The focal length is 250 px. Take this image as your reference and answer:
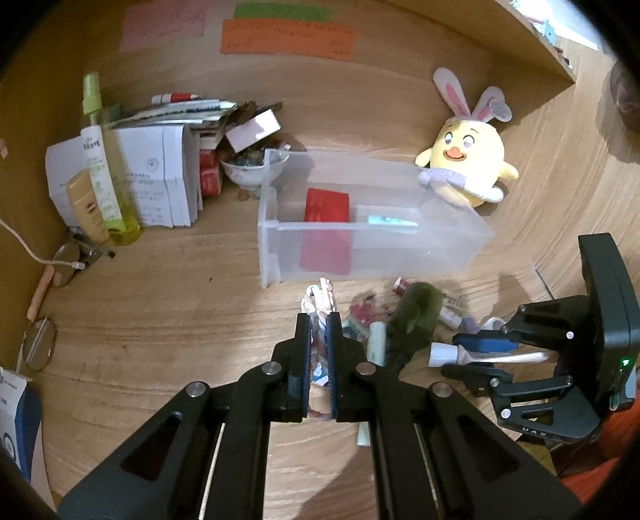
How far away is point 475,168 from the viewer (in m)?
0.340

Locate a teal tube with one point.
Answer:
[392, 220]

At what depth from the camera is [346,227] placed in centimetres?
19.7

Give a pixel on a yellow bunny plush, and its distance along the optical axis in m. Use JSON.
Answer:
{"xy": [468, 159], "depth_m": 0.343}

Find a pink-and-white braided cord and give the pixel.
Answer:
(319, 296)

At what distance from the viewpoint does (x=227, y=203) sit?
33.1cm

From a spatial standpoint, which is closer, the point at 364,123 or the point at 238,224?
the point at 238,224

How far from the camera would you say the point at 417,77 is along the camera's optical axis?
1.113ft

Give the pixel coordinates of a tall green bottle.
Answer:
(100,159)

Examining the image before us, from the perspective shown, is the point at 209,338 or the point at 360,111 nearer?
the point at 209,338

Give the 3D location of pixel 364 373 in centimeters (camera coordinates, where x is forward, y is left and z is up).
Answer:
(7.6, -1.5, -3.9)

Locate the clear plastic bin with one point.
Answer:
[459, 256]

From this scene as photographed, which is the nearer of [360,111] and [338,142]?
[360,111]

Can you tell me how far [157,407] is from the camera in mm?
133

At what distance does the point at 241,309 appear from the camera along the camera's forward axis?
0.214m

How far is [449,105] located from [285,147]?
0.342 meters

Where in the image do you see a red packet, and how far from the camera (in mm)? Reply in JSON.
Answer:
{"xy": [326, 204], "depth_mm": 305}

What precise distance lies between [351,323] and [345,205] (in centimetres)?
16.2

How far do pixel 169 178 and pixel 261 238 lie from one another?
14.8 cm

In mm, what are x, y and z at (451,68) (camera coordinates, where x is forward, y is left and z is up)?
(322, -260, 375)

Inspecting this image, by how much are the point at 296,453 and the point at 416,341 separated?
12.6 cm

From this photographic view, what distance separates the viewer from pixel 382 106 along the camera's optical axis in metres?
0.378

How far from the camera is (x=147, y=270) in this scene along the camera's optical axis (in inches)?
8.85
